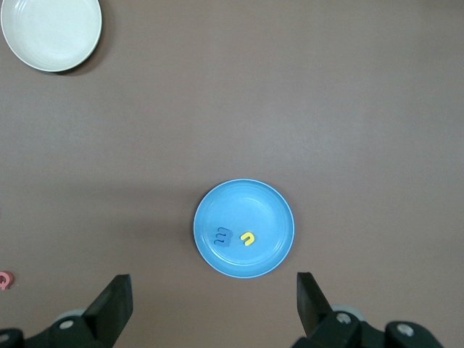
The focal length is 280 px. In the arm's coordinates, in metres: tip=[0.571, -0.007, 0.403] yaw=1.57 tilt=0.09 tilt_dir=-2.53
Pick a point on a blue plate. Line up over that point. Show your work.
Blue plate: pixel (243, 225)
Spot straight below the gripper: (237, 197)
Error right in the picture ≈ 0.013 m
Error up in the picture ≈ -0.056 m
Picture right, in the arm's axes = (cos(yaw), sin(yaw)) = (cos(1.57), sin(1.57)) = (0.001, 1.000)
Picture up, in the arm's axes = (-sin(yaw), cos(yaw)) = (-1.000, 0.001)
Move = error right × picture right + error up × picture up = 0.013 × (0.001, 1.000) + (-0.056) × (-1.000, 0.001) = (0.056, 0.013) m
Target = tip + move = (0.571, -0.007) + (0.056, 0.013) = (0.627, 0.006) m
Distance to move = √(0.056² + 0.013²) = 0.057 m
Lined up before the move (within 0.02 m)? 0.057 ≥ 0.02, so no
